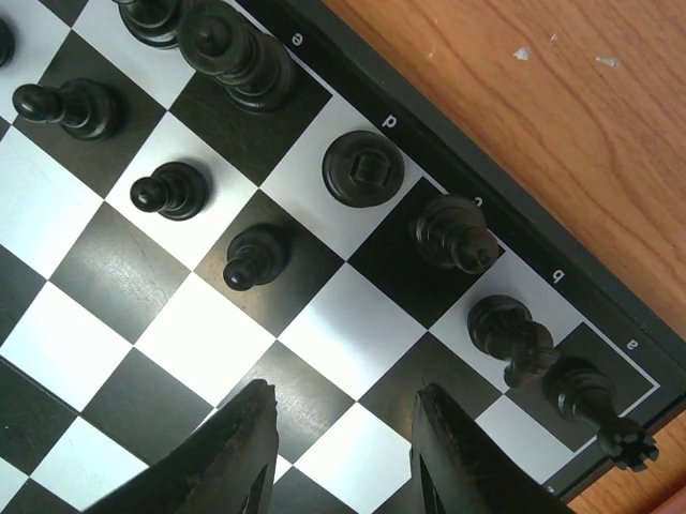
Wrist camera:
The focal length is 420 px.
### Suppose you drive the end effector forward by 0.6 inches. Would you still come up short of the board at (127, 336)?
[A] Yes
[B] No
A

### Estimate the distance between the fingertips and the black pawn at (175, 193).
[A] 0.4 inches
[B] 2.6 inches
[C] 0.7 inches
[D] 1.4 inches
B

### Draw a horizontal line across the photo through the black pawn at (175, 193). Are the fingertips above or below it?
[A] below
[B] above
A

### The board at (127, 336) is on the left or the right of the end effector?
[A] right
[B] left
B

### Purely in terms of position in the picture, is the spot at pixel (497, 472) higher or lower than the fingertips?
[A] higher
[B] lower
B

